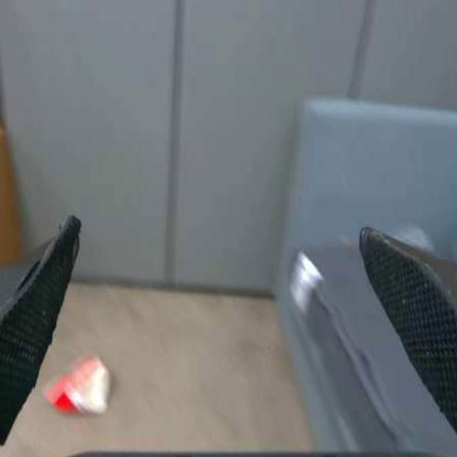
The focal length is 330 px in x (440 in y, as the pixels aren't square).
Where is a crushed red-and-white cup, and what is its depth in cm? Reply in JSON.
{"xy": [78, 393], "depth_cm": 80.1}
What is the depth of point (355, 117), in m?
0.886
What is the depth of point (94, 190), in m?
1.116
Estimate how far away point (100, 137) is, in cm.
106.4
